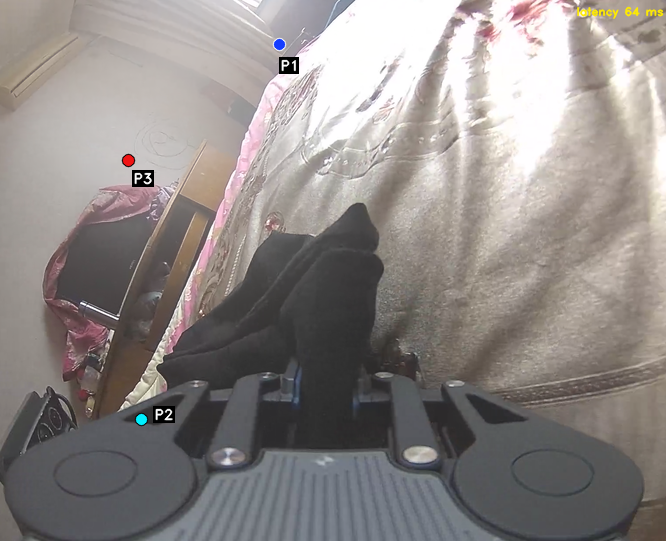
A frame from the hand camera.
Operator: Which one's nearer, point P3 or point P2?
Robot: Point P2.
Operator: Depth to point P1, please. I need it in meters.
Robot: 1.76 m.
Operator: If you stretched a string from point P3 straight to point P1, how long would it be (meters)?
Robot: 1.21 m.
